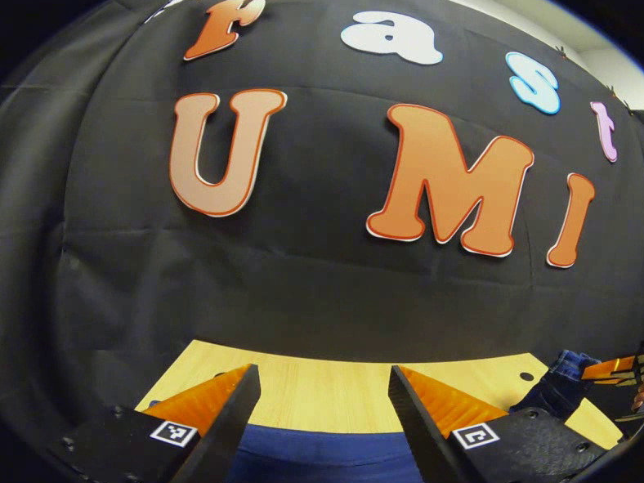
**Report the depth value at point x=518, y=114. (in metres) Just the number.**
0.43

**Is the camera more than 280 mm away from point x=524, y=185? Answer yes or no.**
Yes

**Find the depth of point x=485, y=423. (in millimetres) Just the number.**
59

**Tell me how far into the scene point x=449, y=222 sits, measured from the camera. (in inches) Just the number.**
19

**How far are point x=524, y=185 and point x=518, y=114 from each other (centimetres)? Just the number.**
21

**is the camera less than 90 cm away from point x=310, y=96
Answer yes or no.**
Yes

